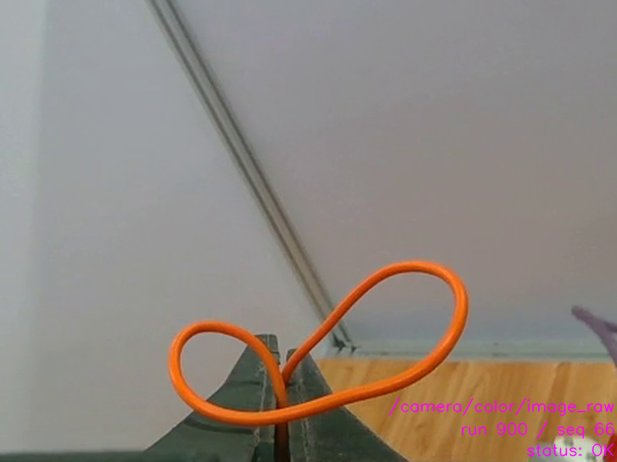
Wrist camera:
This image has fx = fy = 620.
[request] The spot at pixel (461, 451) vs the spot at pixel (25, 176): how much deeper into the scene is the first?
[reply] 12.0 cm
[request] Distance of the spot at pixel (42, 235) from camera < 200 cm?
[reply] yes
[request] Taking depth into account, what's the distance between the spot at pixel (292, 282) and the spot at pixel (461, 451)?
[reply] 43.4 cm
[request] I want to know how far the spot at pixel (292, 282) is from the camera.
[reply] 114.4 cm
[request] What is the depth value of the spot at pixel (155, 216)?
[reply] 89.6 cm
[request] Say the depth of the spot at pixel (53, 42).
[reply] 79.3 cm
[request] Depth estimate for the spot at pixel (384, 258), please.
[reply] 106.2 cm
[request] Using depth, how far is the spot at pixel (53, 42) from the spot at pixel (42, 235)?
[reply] 24.9 cm
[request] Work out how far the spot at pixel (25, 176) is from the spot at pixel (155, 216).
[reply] 20.2 cm
